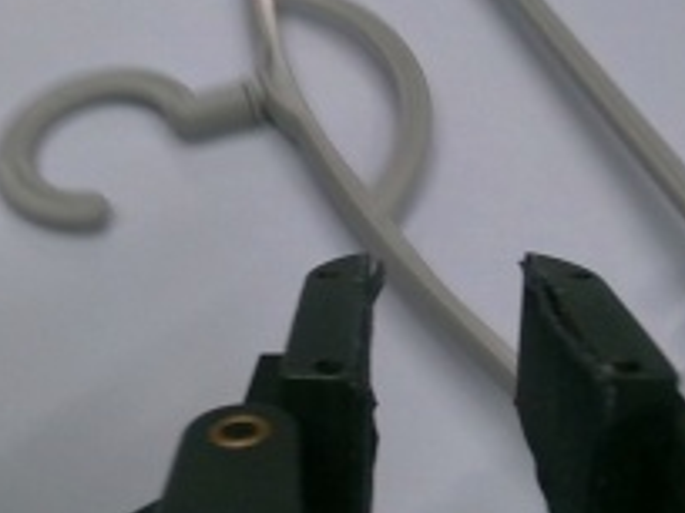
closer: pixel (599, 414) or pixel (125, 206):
Pixel (599, 414)
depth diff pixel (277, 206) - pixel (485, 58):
-4 centimeters
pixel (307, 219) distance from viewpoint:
22 centimeters
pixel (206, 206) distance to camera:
22 centimeters
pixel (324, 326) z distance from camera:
9 centimeters
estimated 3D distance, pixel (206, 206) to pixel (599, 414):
17 centimeters
